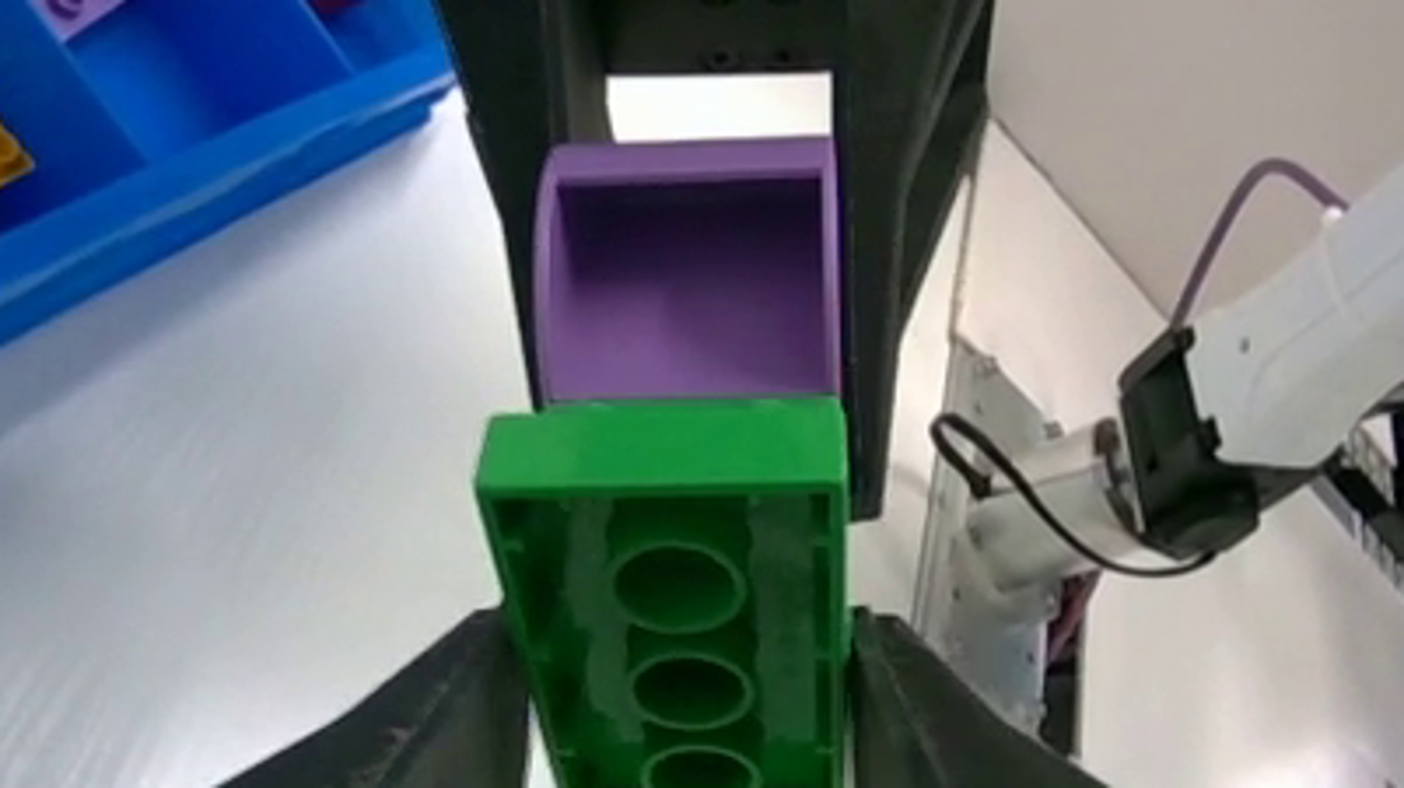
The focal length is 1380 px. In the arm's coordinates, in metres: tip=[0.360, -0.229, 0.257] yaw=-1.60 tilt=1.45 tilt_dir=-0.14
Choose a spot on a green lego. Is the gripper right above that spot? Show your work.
Green lego: at (666, 530)
Going straight down, the gripper lands at: (683, 642)
Error right in the picture ≈ -0.020 m
Error up in the picture ≈ -0.002 m
Picture right, in the arm's axes = (cos(yaw), sin(yaw)) = (cos(-1.60), sin(-1.60)) = (-0.029, -1.000)
Picture up, in the arm's axes = (-sin(yaw), cos(yaw)) = (1.000, -0.029)
Move = error right · picture right + error up · picture up = -0.020 · (-0.029, -1.000) + (-0.002) · (1.000, -0.029) = (-0.001, 0.020) m
Goal = tip + move = (0.360, -0.229) + (-0.001, 0.020) = (0.359, -0.209) m
Length of the move = √((-0.001)² + 0.020²) = 0.02002 m
Lined up (within 0.02 m)? 0.02002 ≥ 0.02, so no
